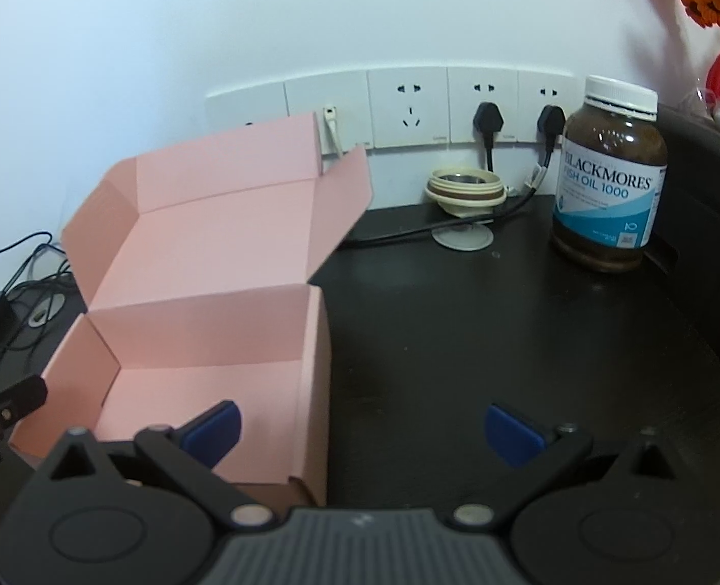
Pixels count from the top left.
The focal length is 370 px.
Query: What's the distance to the black counter at 460,325 from the camera position? Reply in plain English.
Result: Measured from the camera, the black counter at 460,325 is 10.1 inches away.
Query: The white cap at 622,98 and the open pink cardboard box at 195,335: distance? Reply in plain English.
Result: The white cap at 622,98 and the open pink cardboard box at 195,335 sit about 14.1 inches from each other.
Query: Determine the distance from the black counter at 460,325 to the spot at pixel 201,131. Reply in plain English.
Result: A string stretched from the black counter at 460,325 to the spot at pixel 201,131 would measure 13.1 inches.
